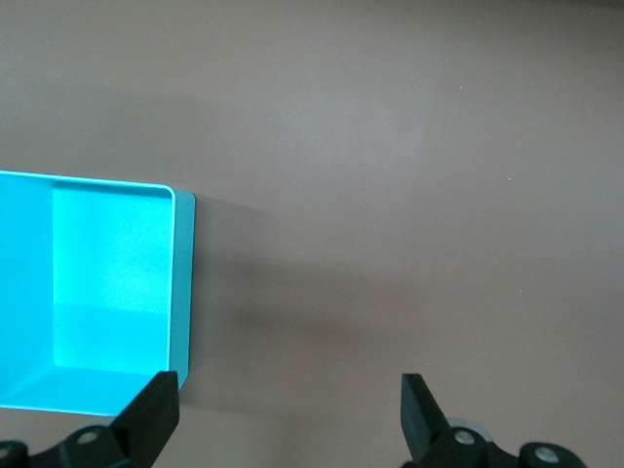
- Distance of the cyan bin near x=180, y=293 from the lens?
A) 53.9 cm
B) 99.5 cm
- A)
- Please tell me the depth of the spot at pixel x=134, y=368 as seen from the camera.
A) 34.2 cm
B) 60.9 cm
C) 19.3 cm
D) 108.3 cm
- B)
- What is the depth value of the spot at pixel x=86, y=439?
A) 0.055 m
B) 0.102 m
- B)
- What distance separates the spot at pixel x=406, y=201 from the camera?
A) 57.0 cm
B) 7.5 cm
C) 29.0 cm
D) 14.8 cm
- A)
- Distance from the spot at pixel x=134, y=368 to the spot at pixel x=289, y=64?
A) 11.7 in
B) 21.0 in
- B)
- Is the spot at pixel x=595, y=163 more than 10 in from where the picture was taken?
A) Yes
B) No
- A)
